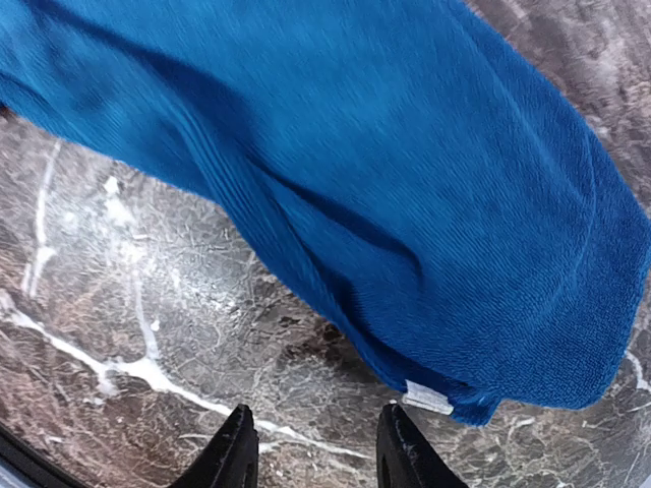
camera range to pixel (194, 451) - 134 mm
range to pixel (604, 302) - 108 mm
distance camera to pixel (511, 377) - 111 mm
